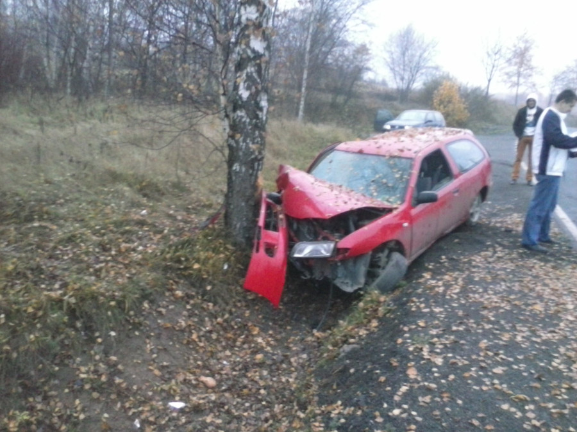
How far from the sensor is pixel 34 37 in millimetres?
16359

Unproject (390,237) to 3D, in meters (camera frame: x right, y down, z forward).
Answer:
(1.14, 0.24, 6.36)

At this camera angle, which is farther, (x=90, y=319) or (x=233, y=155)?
(x=233, y=155)

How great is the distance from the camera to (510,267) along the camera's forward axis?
22.1 feet

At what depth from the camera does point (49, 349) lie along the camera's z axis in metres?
4.68

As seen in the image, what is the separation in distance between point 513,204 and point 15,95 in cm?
1087

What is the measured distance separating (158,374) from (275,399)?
1061 mm

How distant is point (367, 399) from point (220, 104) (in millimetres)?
4555

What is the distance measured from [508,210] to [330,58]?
23.1m

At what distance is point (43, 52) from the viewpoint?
16.0 metres

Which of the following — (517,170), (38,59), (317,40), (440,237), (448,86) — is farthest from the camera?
(448,86)

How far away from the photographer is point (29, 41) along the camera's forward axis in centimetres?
1520

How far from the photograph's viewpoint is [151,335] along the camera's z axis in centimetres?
538

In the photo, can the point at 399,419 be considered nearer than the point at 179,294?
Yes

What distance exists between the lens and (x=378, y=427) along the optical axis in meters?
4.04

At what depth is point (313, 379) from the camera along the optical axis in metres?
5.10

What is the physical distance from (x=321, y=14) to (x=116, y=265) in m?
17.1

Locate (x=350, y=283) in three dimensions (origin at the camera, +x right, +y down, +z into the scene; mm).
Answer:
(688, 755, 6305)

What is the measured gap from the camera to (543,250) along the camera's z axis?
24.0 feet

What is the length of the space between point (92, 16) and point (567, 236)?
1264 centimetres

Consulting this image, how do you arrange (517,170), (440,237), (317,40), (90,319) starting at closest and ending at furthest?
(90,319)
(440,237)
(517,170)
(317,40)

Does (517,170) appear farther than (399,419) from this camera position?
Yes

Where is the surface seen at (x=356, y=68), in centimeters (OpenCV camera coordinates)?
(416, -903, 3459)
